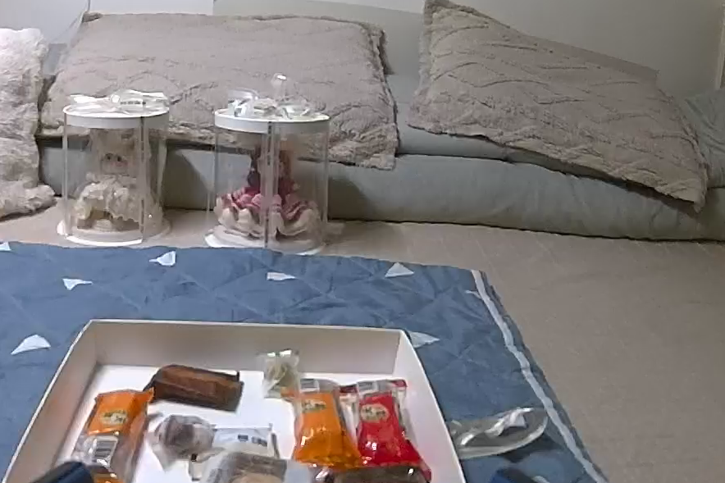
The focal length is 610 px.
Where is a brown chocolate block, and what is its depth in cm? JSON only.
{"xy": [201, 388], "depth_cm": 56.6}
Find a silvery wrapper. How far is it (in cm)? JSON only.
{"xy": [498, 431], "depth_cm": 52.6}
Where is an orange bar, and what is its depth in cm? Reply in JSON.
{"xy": [115, 431], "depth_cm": 46.8}
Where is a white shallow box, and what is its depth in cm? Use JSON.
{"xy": [419, 387], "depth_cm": 54.5}
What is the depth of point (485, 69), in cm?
117.5
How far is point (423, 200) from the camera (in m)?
1.15
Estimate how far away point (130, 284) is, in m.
0.78
